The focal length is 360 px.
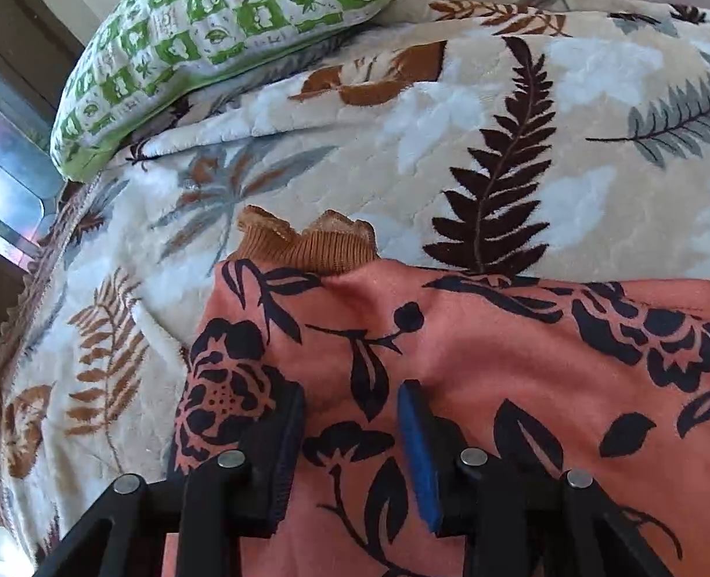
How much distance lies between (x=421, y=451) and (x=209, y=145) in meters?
0.318

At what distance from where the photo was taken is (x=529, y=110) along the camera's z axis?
19.3 cm

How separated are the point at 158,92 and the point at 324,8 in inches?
8.07

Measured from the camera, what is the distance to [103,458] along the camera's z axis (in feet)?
0.573

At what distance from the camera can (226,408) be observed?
113 millimetres

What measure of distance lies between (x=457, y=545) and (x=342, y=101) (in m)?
0.265

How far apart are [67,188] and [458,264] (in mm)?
631

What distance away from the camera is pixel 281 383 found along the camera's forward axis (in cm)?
11.6

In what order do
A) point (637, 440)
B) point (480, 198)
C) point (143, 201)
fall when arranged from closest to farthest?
point (637, 440), point (480, 198), point (143, 201)

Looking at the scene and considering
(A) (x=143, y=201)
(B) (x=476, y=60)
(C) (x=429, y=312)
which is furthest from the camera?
(A) (x=143, y=201)

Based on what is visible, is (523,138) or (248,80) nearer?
(523,138)

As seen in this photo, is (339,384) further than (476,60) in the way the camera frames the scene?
No

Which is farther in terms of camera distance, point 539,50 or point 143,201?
point 143,201

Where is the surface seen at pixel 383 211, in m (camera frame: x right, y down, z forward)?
(0.016, -0.043, 0.195)

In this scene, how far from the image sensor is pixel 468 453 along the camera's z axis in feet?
0.249

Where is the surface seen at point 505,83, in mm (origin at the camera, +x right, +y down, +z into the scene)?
(107, -145, 207)

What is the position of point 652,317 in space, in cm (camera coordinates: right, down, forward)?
(9.8, 0.9, 8.7)

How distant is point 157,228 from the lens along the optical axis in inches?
10.81

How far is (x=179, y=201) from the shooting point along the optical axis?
0.277 m

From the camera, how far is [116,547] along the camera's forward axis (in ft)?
0.141

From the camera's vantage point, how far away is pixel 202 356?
0.424 feet

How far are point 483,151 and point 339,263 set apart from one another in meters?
0.120

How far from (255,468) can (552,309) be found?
0.096 m
